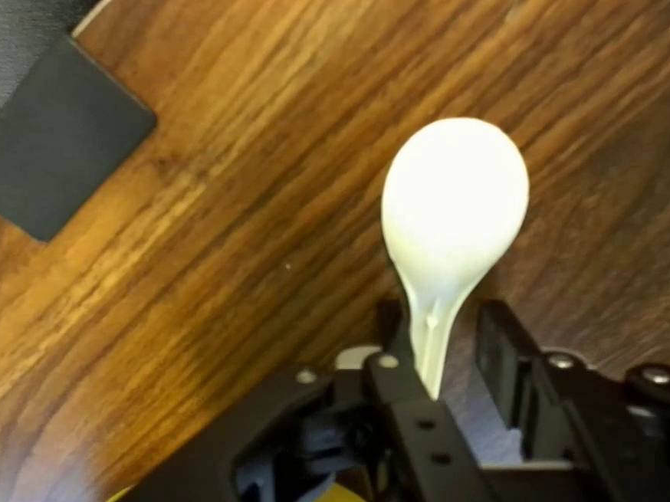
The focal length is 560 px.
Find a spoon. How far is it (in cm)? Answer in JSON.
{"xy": [455, 199], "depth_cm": 14.1}
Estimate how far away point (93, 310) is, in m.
0.166
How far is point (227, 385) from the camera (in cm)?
18.2
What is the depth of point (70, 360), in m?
0.175
